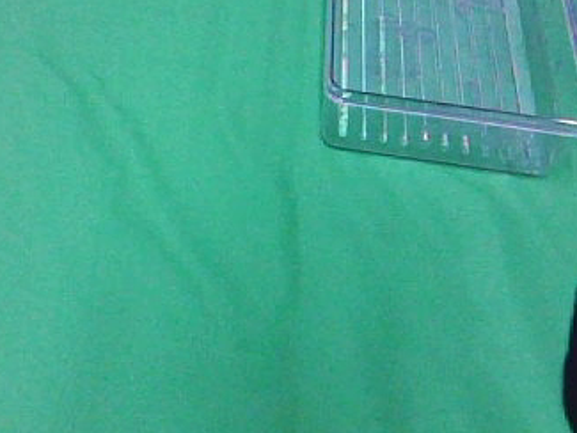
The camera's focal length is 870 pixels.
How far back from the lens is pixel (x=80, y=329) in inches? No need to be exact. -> 15
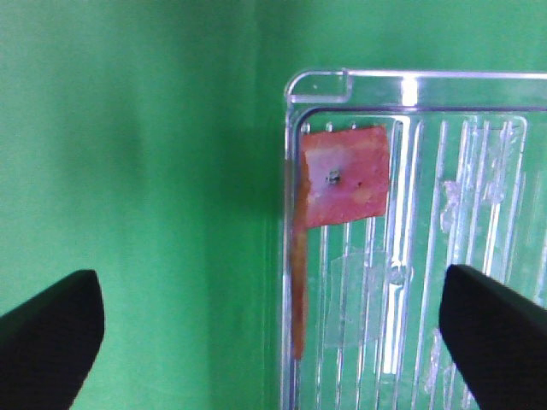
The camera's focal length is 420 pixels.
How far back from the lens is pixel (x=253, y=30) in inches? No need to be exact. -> 7
